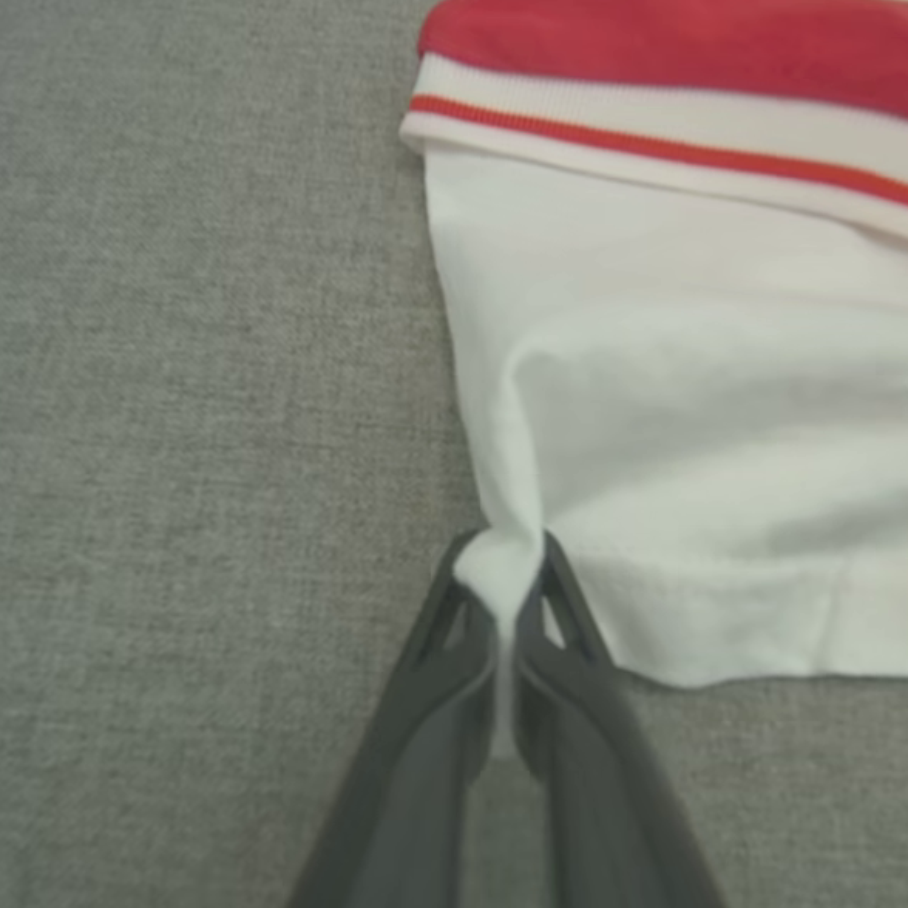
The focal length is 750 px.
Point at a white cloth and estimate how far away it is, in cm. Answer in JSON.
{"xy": [820, 445], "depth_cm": 10.4}
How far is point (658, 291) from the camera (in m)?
0.10
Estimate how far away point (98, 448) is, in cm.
11.4
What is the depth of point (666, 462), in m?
0.10
